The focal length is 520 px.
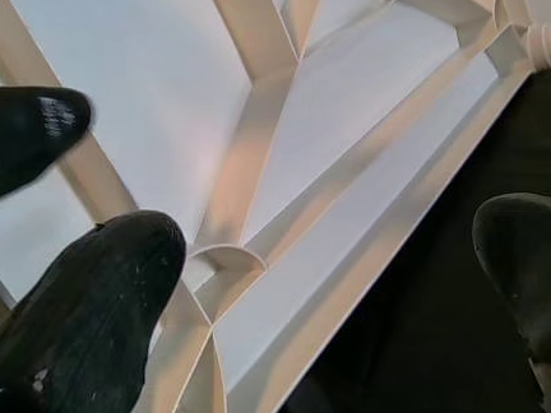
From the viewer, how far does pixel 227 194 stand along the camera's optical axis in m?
0.242

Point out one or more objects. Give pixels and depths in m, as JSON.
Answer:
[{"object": "ribbed underside", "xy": [264, 40], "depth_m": 0.258}]

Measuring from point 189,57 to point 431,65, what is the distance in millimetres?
223

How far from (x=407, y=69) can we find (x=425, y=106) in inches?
1.19

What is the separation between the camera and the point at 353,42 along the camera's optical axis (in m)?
0.326

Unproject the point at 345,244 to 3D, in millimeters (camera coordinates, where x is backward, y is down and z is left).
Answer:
(-298, 21, -41)

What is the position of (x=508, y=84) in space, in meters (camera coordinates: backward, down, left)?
(-0.466, -0.114, -0.218)

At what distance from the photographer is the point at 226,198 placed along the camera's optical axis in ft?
0.790

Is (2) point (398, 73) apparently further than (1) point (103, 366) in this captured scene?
Yes

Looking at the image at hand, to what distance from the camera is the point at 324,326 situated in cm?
26.3

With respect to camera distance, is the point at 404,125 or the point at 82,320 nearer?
the point at 82,320

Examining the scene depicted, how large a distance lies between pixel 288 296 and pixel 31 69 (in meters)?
0.160

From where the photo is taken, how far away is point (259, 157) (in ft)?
0.799

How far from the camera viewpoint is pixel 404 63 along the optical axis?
0.367m

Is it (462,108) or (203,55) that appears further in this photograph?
(462,108)

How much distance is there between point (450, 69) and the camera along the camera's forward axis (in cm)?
40.7

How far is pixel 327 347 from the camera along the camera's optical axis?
10.64 inches

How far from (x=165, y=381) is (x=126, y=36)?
147mm
